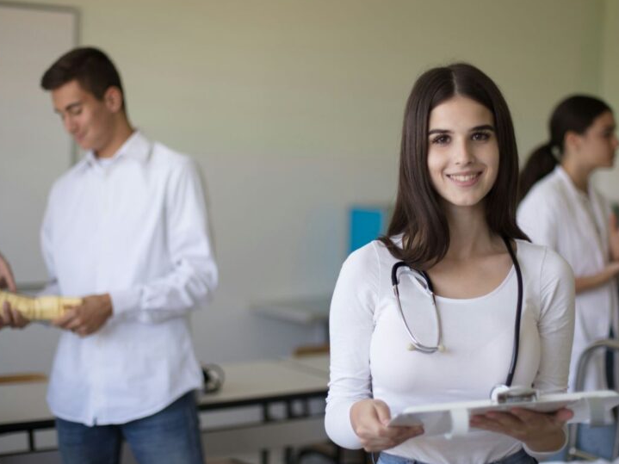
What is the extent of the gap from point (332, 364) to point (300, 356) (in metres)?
3.04

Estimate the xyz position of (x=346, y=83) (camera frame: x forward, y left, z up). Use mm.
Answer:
(6112, -236, 950)

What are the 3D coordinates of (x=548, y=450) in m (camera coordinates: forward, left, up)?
(1.70, -0.43, -0.39)

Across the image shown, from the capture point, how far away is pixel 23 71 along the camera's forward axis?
506 centimetres

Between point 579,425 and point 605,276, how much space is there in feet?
1.83

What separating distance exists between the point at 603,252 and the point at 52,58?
3074 mm

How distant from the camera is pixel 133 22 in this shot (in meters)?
5.35

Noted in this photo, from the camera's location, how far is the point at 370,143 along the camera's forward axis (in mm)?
6268

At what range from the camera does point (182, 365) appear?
2939 millimetres

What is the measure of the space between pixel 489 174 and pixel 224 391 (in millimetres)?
2285

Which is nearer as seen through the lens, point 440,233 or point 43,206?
point 440,233

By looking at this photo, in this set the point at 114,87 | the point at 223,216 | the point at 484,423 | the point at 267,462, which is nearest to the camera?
the point at 484,423

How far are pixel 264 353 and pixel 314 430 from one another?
7.01ft

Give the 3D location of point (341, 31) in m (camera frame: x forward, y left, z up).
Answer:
(6.05, -0.20, 1.27)

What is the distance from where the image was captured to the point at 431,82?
1824mm

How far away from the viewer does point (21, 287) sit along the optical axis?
5.12 meters

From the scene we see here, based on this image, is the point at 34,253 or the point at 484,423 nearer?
the point at 484,423

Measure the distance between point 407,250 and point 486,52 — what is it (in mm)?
5051

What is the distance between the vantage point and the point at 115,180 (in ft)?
9.66

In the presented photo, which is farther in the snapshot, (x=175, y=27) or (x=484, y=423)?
(x=175, y=27)

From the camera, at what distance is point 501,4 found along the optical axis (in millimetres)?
6626

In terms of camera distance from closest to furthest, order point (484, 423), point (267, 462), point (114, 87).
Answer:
1. point (484, 423)
2. point (114, 87)
3. point (267, 462)

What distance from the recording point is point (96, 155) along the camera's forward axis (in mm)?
3019
